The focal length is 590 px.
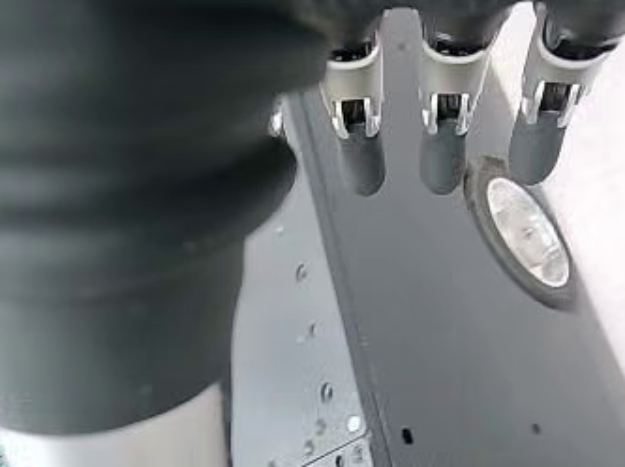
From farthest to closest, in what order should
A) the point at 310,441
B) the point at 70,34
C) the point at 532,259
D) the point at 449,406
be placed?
the point at 532,259 → the point at 449,406 → the point at 310,441 → the point at 70,34

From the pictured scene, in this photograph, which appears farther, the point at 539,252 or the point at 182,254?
the point at 539,252

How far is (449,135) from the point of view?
18.5 cm

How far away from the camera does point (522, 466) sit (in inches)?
15.62

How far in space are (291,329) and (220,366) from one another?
329mm

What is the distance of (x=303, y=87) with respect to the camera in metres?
0.07

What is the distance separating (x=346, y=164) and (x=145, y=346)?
0.462 feet

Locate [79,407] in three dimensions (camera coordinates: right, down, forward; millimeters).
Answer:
(-25, 19, 63)

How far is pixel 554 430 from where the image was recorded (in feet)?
1.50

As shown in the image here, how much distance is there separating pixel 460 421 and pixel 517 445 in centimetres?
6.4

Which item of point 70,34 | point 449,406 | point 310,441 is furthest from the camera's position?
point 449,406

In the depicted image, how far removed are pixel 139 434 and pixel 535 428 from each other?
43.8 cm

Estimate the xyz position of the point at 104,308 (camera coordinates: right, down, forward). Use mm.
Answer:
(-20, 7, 58)

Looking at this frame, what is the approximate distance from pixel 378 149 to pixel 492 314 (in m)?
0.34

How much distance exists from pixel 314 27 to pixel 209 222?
24 mm

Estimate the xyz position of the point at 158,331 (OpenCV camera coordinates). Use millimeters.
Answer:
(-16, 10, 62)

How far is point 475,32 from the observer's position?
0.475ft

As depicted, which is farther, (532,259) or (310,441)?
(532,259)

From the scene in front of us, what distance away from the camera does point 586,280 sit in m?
0.68

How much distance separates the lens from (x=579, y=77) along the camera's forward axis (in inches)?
5.51

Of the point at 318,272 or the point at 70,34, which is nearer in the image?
the point at 70,34

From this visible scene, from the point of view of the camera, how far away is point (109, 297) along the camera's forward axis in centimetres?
5.8

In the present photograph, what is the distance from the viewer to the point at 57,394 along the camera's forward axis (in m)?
0.06
